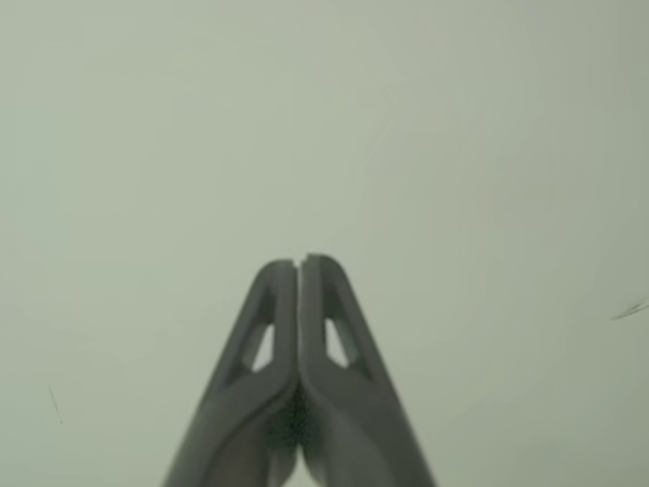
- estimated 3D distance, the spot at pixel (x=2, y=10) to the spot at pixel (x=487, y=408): 69.6cm
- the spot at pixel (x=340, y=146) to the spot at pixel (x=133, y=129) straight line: 20.7cm
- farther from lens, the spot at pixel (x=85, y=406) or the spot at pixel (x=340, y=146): the spot at pixel (x=85, y=406)
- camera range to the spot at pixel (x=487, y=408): 88.6cm
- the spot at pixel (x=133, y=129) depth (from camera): 70.9cm
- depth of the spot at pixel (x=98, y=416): 85.7cm
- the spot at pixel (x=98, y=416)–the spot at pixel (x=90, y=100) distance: 39.7cm
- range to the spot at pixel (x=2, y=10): 65.0cm
